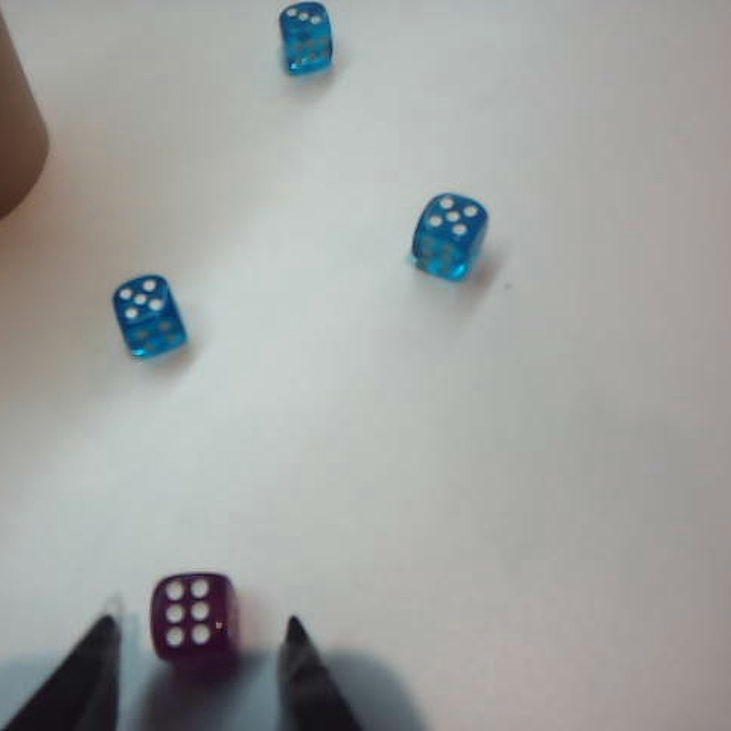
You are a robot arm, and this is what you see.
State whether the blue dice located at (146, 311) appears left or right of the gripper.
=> To grasp the blue dice located at (146, 311), the jaws have to slide left.
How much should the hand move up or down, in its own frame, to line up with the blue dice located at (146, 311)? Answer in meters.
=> For the arm to point straight at the blue dice located at (146, 311), its up/down shift in the gripper's frame is 0.025 meters up.
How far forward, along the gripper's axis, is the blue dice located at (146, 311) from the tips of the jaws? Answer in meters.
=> The fingertips would draw level with the blue dice located at (146, 311) after a forward move of 0.056 meters.
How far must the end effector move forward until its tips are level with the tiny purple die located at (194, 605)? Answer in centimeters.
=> The gripper's remaining advance to be level with the tiny purple die located at (194, 605) is 1.0 centimeters.
